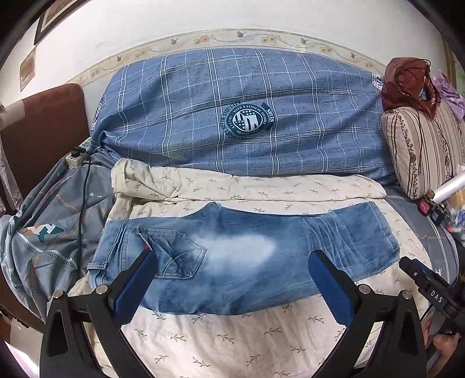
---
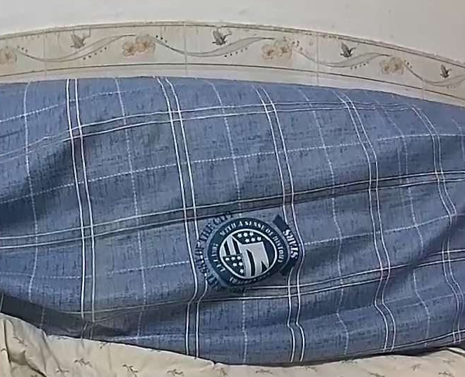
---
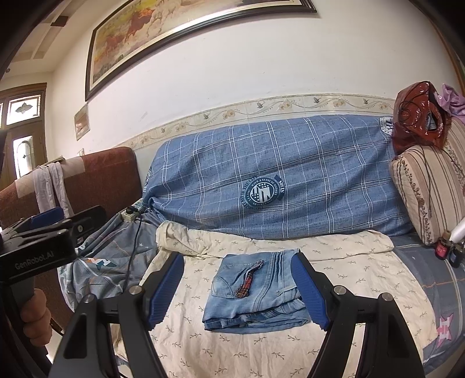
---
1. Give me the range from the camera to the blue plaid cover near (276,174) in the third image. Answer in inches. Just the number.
24.5
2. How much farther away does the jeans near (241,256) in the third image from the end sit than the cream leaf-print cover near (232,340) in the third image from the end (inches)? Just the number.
4.1
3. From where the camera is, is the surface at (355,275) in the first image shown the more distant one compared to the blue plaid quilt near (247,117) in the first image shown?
No
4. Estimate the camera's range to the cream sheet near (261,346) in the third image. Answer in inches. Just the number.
10.2
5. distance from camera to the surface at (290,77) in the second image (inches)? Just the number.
37.1
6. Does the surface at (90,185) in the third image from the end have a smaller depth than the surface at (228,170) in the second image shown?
Yes
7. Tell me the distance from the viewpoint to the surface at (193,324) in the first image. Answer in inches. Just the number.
8.5
